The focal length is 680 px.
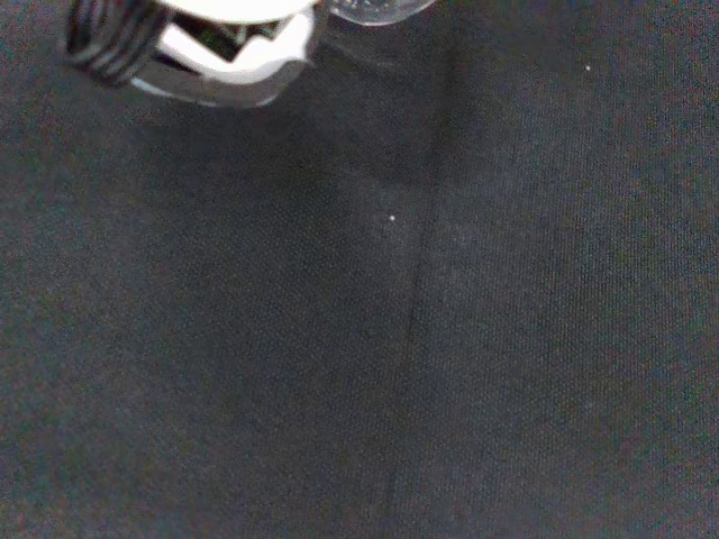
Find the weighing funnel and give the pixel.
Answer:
[376,10]

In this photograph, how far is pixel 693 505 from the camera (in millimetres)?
128

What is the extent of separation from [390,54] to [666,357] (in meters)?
0.085

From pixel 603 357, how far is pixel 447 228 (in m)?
0.039

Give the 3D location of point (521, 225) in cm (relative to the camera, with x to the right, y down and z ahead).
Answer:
(3.3, -0.9, 14.1)

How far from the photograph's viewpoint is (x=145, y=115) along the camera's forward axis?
0.133 m

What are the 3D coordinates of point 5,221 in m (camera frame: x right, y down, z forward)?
(-0.063, -0.009, 0.122)

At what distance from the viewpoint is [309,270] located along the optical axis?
0.424ft

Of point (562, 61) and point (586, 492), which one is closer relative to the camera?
point (586, 492)

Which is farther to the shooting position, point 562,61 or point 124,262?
point 562,61

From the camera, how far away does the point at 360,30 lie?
15.0cm

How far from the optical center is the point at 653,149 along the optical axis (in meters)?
0.154

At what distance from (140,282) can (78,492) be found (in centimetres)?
3.6

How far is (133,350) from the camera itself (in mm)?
118

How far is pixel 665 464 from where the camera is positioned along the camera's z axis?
0.130 meters

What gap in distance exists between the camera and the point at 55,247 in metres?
0.122
